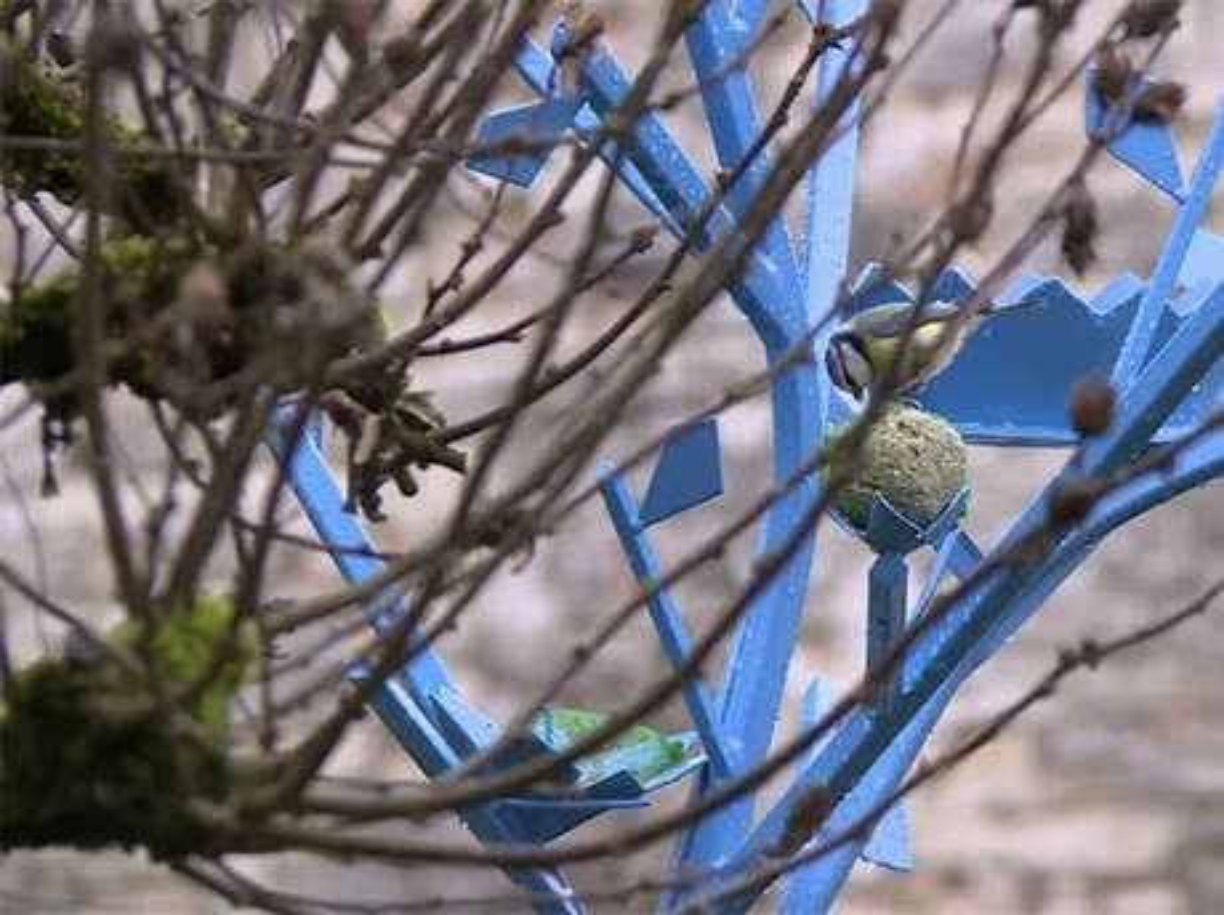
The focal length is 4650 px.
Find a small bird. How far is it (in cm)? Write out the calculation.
Location: (887, 336)
Opposite edges: (826, 365), (1039, 301)
Span in the image = √((1039 - 826)² + (365 - 301)²) = 222 px
Real span ≈ 11.0 cm
Distance from the camera = focal length × real span / span in the image = 4650 × 11.0 / 222 = 230.4 cm
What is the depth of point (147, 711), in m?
1.871
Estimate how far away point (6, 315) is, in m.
2.121
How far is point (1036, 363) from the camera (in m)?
2.428
